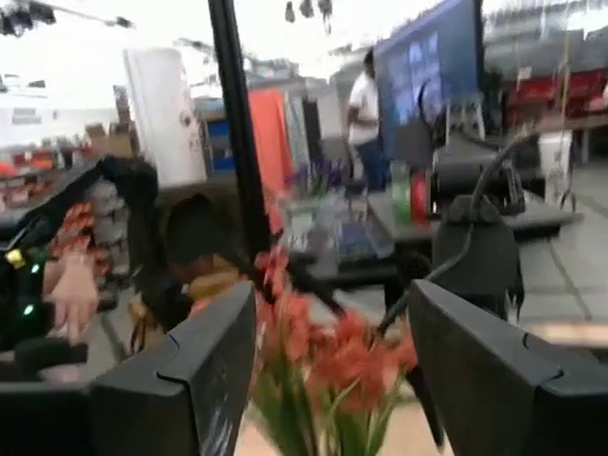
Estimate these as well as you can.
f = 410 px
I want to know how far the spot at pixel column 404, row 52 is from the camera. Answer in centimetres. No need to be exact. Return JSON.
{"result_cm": 122}
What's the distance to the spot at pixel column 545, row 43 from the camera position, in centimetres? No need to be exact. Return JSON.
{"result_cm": 441}
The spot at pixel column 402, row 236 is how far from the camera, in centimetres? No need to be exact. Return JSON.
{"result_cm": 105}
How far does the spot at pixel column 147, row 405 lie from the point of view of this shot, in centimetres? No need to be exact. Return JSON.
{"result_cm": 5}
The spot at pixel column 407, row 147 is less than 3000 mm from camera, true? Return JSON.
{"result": true}
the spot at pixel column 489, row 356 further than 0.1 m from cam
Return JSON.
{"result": false}
